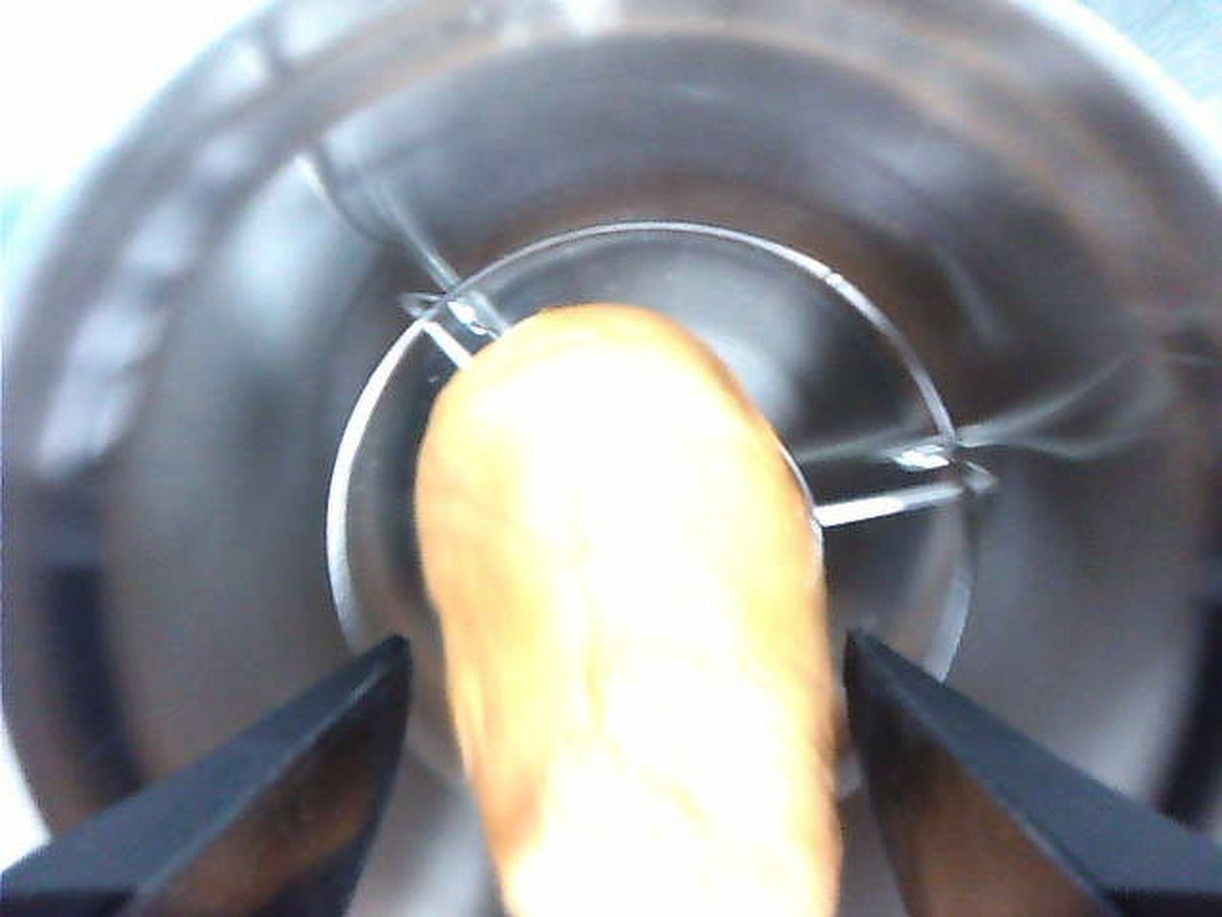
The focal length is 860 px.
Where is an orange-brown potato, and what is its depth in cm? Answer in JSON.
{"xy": [621, 545], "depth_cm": 10.3}
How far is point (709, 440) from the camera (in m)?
0.110
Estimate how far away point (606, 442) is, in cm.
10.6
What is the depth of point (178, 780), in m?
0.083
